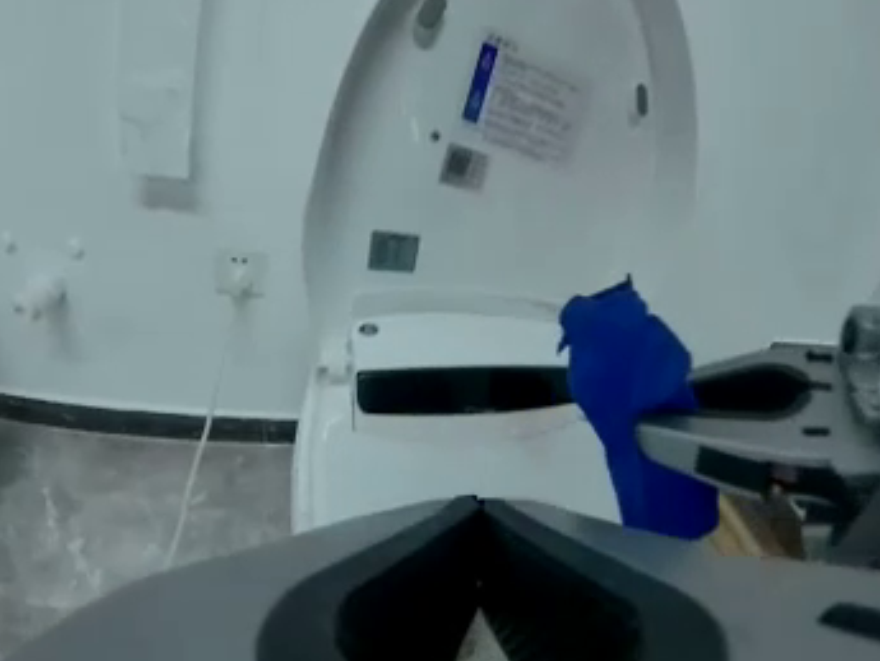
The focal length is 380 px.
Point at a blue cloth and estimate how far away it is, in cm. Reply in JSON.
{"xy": [631, 363], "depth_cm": 19.7}
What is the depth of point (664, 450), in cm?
17.9
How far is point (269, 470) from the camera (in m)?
0.75
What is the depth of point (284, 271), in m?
0.58
